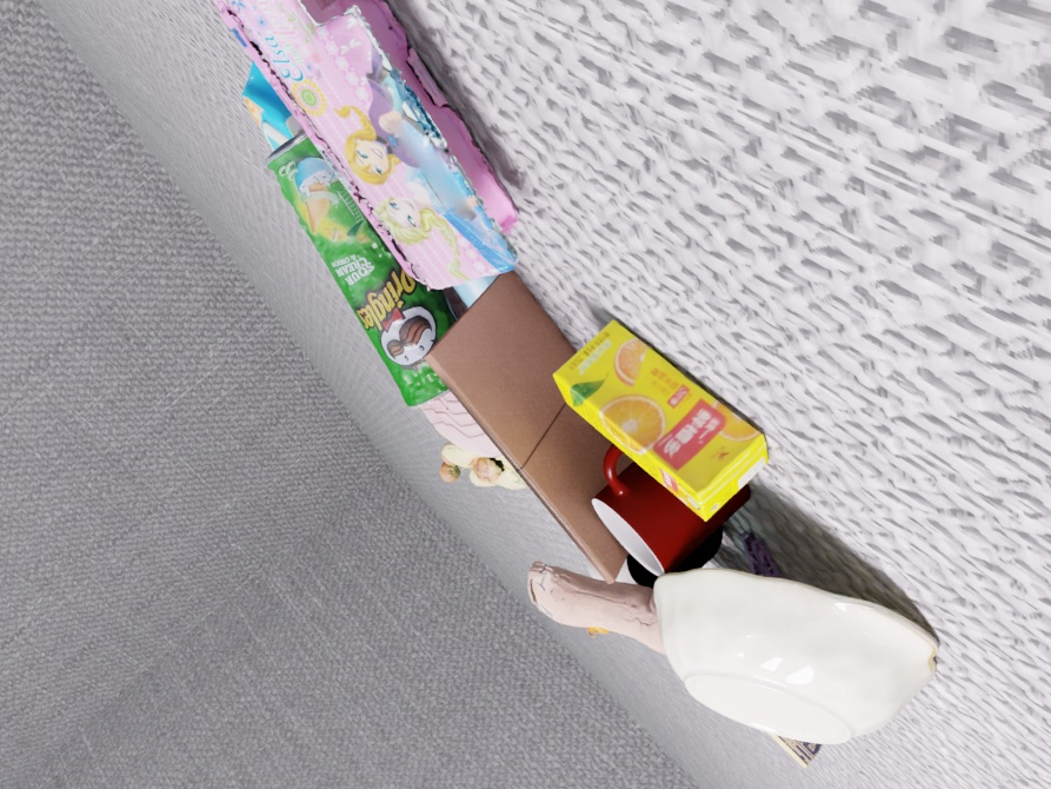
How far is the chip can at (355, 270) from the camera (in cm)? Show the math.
Edge pixels: (296, 137), (446, 392)
True size parallel to the image plane ≈ 22.8 cm
Size in pixels = sqrt((446 - 296)^2 + (392 - 137)^2) = 296 px
Focal length ≈ 1080 px
Distance = focal length * true size / size in pixels = 1080 * 22.8 / 296 = 83.2 cm
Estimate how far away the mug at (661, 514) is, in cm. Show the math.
Edge pixels: (603, 458), (746, 502)
True size parallel to the image plane ≈ 10.3 cm
Size in pixels = sqrt((746 - 603)^2 + (502 - 458)^2) = 150 px
Distance = focal length * true size / size in pixels = 1080 * 10.3 / 150 = 74.2 cm
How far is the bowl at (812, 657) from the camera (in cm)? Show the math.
Edge pixels: (652, 596), (933, 675)
True size parallel to the image plane ≈ 19.4 cm
Size in pixels = sqrt((933 - 652)^2 + (675 - 596)^2) = 292 px
Distance = focal length * true size / size in pixels = 1080 * 19.4 / 292 = 71.8 cm
